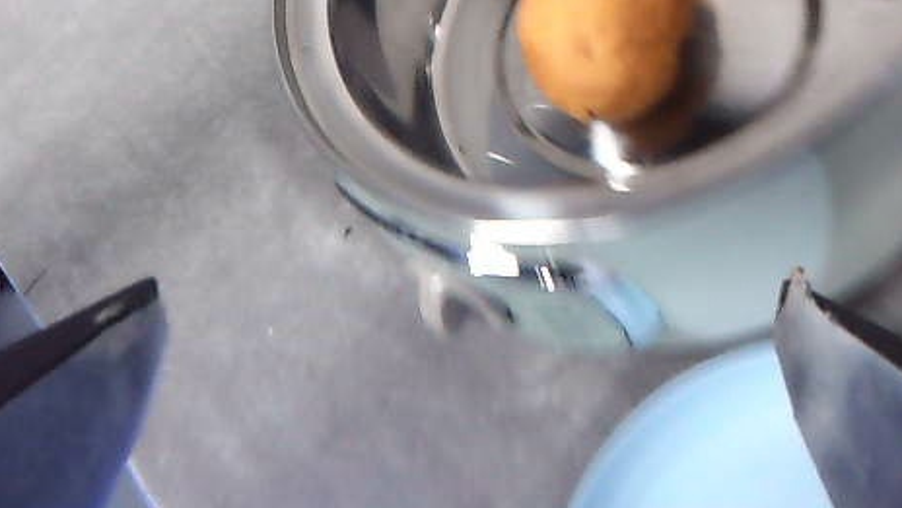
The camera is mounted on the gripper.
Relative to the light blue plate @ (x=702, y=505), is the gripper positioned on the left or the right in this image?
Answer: left
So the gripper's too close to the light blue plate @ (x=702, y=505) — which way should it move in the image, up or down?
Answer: up
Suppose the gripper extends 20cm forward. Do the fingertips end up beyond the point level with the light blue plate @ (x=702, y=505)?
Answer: yes
